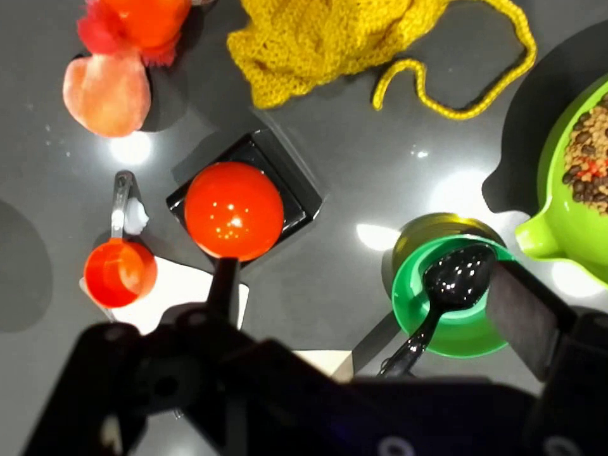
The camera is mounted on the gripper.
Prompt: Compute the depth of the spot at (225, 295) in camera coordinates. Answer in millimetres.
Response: 127mm

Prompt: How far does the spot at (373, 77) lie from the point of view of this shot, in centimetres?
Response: 43.9cm

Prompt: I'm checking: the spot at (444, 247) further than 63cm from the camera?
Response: nope

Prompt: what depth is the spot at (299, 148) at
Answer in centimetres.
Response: 47.0cm

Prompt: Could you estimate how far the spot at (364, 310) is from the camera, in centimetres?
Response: 49.9cm

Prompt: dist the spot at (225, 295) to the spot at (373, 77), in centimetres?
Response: 36.1cm

